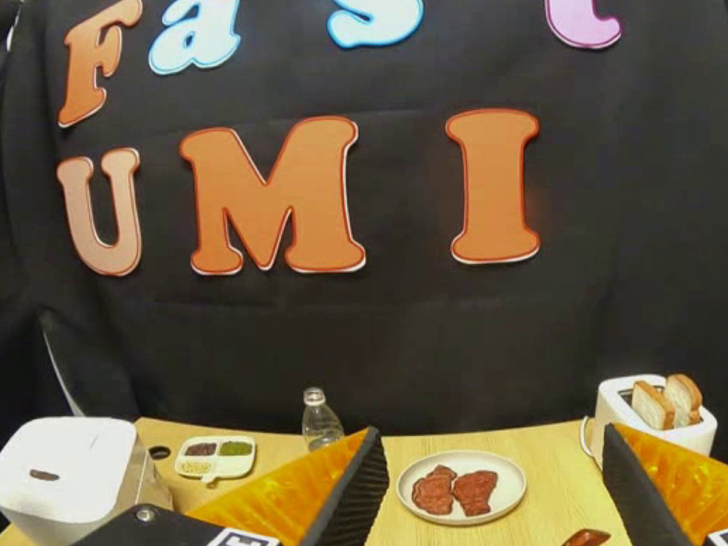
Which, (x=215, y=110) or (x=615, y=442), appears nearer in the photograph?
(x=615, y=442)

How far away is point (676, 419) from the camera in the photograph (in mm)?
453

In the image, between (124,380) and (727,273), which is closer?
(727,273)

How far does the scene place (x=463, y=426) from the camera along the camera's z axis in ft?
2.864

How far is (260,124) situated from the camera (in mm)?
793

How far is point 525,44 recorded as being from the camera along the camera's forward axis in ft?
2.257

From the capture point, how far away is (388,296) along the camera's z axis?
0.835m

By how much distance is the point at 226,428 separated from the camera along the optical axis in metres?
0.974

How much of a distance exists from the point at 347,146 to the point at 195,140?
0.313 meters

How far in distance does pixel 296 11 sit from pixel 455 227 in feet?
1.879

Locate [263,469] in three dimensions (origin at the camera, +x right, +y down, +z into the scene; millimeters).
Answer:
(-211, 410, 763)

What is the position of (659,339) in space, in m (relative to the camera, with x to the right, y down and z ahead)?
(0.583, 0.169, 0.763)

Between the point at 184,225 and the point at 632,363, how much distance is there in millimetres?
959

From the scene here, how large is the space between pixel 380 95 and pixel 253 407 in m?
0.762

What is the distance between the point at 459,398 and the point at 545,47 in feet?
2.595

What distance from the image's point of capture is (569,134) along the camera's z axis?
714 mm

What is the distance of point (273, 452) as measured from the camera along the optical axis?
827 millimetres

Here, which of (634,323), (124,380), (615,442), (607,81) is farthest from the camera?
(124,380)

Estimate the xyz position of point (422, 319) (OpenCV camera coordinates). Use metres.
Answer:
(0.107, 0.099, 0.834)

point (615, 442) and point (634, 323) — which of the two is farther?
point (634, 323)

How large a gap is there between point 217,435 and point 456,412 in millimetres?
514

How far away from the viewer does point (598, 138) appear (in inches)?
27.81

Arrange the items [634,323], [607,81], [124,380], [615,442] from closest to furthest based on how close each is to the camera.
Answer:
[615,442], [607,81], [634,323], [124,380]
